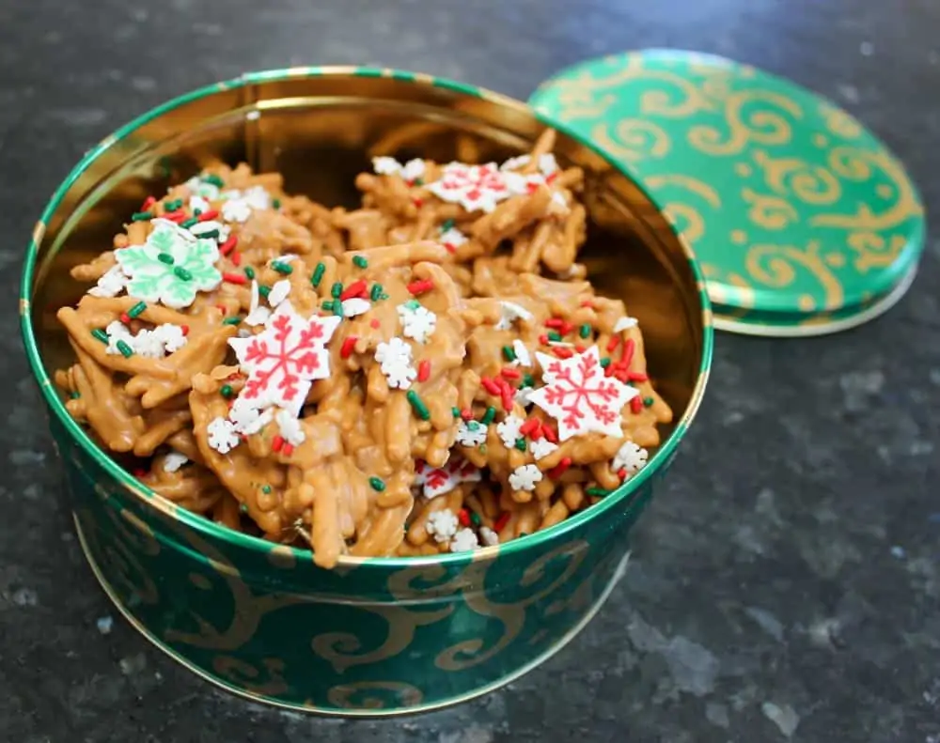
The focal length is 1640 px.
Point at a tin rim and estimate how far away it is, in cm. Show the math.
Pixel: (255, 540)
Edges: (24, 272), (701, 390)
Size in pixels = √((701 − 24)² + (390 − 272)²) = 687 px
Physical size ≈ 18.5 cm
Depth = focal length × physical size / size in pixels = 1640 × 18.5 / 687 = 44.2 cm
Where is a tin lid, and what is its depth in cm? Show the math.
Pixel: (755, 185)
Edges: (580, 64), (901, 292)
Size in pixels = √((901 − 580)² + (292 − 64)²) = 394 px
Physical size ≈ 16.2 cm
Depth = focal length × physical size / size in pixels = 1640 × 16.2 / 394 = 67.4 cm
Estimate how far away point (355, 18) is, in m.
0.738
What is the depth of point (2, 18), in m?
0.693
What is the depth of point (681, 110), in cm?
70.7
